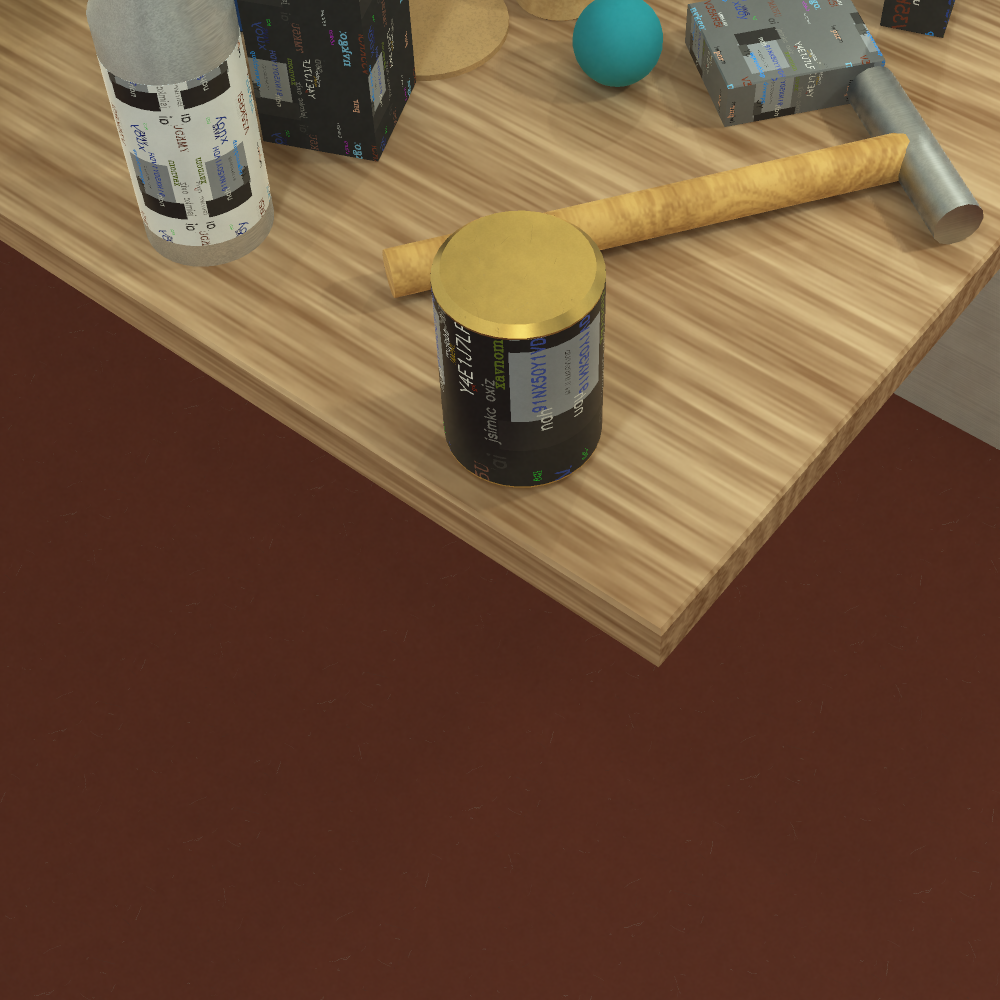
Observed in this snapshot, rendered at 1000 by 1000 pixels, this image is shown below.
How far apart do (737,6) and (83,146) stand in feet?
1.20

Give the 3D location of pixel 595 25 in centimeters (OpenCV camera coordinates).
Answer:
(5.1, -25.3, 90.9)

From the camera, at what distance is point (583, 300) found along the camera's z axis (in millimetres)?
702

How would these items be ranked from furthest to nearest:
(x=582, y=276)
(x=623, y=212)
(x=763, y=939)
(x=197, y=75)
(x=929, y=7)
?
(x=763, y=939), (x=929, y=7), (x=623, y=212), (x=197, y=75), (x=582, y=276)

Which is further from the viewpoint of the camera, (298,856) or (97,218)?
(298,856)

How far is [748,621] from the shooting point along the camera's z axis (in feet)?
5.78

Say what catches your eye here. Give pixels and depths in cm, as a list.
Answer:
- ball (617,41): 90.7 cm
- box (778,55): 91.4 cm

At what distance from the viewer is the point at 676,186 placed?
0.86 metres

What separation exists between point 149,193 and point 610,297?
0.23m

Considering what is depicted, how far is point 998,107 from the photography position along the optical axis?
0.93 meters

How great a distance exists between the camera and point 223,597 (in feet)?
5.90

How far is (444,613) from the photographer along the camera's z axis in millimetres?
1779

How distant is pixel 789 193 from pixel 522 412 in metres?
0.23

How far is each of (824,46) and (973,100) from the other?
8.8cm

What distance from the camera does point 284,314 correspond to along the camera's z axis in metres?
0.85

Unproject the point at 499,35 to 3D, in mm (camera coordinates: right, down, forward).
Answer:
(0, -264, 968)

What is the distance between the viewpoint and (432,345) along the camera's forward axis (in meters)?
0.84
